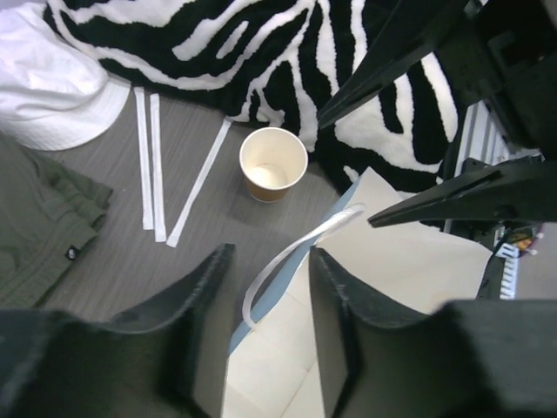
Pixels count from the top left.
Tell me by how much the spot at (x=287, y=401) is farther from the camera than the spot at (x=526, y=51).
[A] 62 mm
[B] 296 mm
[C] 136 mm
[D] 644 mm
B
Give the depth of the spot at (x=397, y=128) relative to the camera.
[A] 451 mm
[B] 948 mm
A
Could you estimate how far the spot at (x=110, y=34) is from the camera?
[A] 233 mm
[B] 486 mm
B
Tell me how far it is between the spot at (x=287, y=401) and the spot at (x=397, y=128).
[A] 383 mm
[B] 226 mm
A
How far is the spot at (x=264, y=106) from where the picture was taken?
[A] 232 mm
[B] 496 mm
B
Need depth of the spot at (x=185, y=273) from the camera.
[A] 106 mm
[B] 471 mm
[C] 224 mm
B
